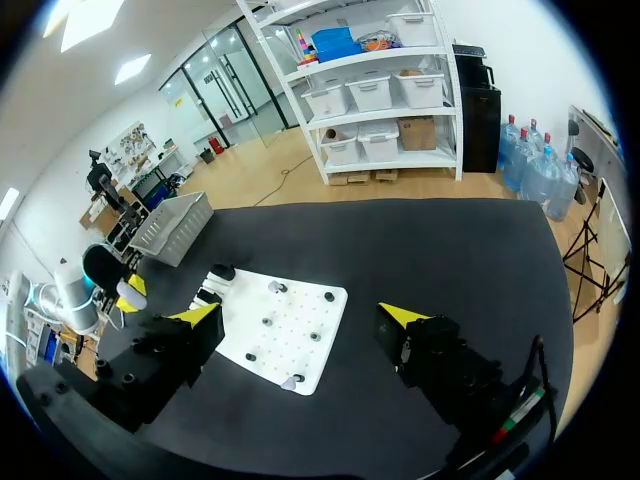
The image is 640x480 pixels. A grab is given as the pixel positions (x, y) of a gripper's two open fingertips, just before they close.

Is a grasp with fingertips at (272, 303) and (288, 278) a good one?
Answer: Yes

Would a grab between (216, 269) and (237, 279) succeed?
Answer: Yes

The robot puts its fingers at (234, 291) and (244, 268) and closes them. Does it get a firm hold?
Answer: No

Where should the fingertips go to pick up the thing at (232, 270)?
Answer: [[219, 289], [233, 261]]

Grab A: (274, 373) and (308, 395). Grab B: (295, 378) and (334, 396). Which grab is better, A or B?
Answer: A

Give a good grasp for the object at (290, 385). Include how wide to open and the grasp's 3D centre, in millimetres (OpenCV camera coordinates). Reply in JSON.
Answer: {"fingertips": [[280, 395], [308, 367]], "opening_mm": 55, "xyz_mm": [-16, 186, 218]}

